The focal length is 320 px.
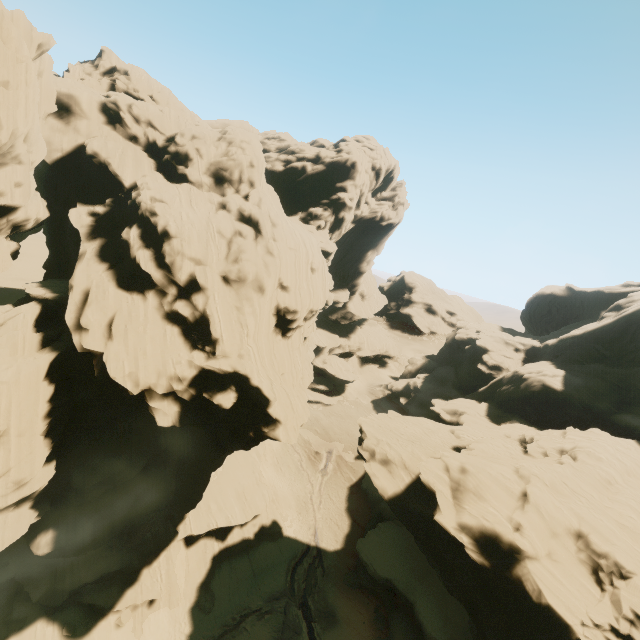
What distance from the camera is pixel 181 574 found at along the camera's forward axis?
31297 millimetres

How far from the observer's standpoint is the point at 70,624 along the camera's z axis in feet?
80.2

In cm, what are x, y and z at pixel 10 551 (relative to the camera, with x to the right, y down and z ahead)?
(-2466, 1845, 2550)

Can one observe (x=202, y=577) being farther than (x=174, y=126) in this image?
No

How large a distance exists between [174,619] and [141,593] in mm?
3933

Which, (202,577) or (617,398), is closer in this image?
(202,577)

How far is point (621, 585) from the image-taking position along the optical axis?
65.6 feet

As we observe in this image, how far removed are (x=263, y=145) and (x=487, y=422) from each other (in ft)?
201

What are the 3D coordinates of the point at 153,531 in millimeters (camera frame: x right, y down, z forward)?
(-16178, 20551, 31094)

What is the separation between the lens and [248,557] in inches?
1393

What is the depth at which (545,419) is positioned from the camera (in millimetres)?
42688

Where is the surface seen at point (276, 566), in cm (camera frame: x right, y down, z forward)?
(-489, 2768, 3594)

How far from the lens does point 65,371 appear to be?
25.8 m

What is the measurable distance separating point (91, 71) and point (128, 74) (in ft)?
15.8

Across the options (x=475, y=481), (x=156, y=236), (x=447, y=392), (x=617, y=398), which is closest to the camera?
(x=475, y=481)

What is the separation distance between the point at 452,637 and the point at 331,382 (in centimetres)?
4224

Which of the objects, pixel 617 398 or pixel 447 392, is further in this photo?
pixel 447 392

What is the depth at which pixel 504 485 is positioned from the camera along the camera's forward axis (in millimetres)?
25531

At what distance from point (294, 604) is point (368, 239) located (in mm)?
56354

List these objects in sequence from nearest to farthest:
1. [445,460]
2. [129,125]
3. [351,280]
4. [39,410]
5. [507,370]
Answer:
1. [39,410]
2. [445,460]
3. [129,125]
4. [507,370]
5. [351,280]

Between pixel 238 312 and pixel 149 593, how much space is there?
2581cm

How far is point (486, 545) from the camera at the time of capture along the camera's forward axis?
74.4 feet

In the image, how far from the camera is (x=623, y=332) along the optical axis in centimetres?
4591
